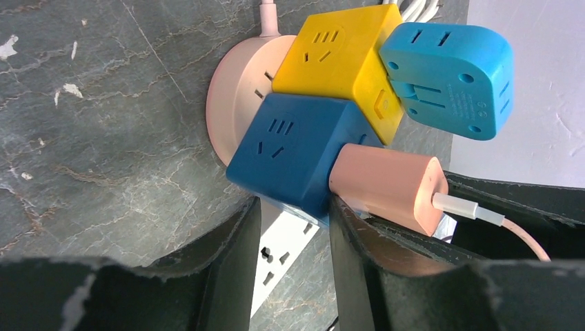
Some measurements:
If the image were flipped top-to-bottom, would the blue cube socket at 448,60 lie to the left or right of the yellow cube socket at 332,68?
right

Which side of the blue cube socket at 448,60, left or right, should a spoon go if it must sit between the blue cube socket at 448,60 and the yellow cube socket at 332,68 in the picture?
left

Would lifting the plug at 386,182 straight up in the picture leave it on the left side of the image?
no

